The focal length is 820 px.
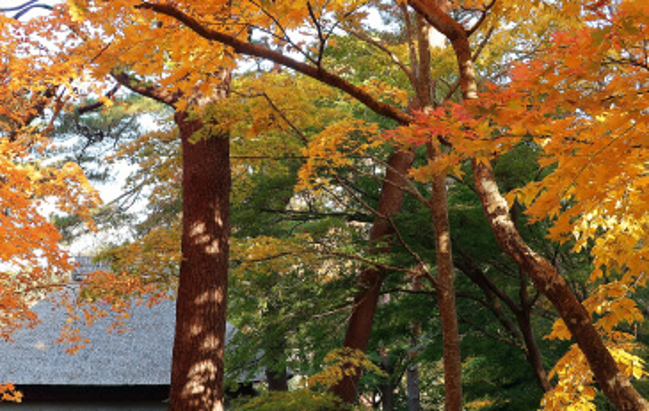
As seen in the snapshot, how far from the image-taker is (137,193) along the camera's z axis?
498 inches

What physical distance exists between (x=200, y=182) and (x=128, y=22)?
1.95 m

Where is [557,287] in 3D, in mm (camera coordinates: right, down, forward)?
(1136, 401, 4007)

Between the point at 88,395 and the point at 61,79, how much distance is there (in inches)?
275

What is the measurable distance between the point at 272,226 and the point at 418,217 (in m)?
2.43

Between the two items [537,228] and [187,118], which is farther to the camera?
[537,228]

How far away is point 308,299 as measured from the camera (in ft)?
30.5

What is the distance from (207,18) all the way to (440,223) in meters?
3.19

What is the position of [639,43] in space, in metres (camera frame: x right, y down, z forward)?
(1.29, -0.66, 3.43)

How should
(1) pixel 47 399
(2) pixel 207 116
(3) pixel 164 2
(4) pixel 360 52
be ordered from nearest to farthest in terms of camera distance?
(3) pixel 164 2 < (2) pixel 207 116 < (4) pixel 360 52 < (1) pixel 47 399

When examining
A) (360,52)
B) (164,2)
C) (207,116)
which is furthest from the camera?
(360,52)

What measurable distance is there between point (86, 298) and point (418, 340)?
896 cm

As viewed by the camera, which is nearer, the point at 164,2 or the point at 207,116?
the point at 164,2

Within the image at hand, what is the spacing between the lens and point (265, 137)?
7900mm

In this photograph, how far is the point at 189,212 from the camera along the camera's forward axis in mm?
6697

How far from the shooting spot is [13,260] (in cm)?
739

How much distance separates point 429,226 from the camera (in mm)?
8543

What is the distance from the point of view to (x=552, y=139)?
3.60 meters

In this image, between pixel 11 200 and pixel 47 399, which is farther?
pixel 47 399

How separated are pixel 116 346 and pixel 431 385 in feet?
26.6

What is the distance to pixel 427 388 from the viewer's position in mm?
18614

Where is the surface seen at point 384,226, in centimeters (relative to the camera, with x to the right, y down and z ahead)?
(63, 23, 859)

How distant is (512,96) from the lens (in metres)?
3.54
